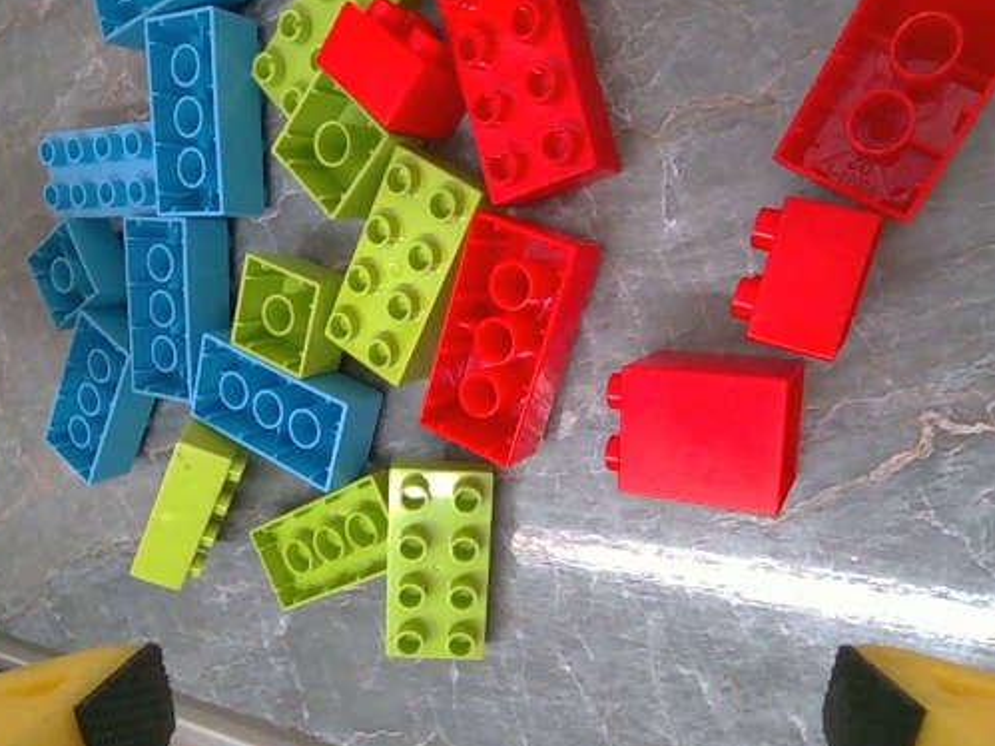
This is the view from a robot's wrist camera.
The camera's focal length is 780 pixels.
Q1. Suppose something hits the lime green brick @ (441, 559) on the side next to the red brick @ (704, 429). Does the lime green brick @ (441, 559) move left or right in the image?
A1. Left

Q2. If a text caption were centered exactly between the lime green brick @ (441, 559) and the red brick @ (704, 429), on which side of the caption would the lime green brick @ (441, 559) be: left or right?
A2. Left

